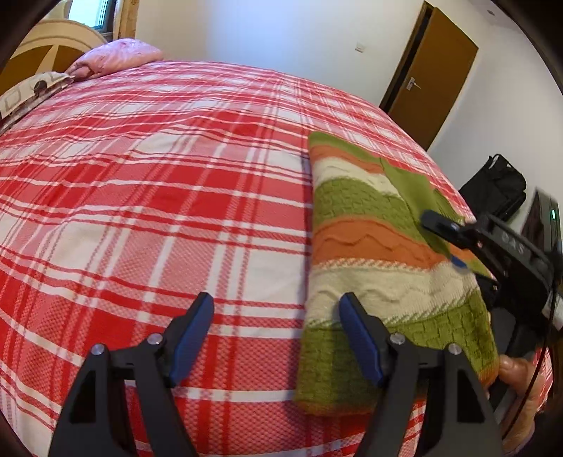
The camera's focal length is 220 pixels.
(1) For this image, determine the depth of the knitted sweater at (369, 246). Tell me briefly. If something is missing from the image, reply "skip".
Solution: 13.2 cm or so.
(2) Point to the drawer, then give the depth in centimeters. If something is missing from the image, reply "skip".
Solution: skip
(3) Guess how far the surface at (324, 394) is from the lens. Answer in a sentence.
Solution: It's roughly 8.4 cm from the lens.
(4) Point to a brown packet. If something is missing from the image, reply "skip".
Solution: skip
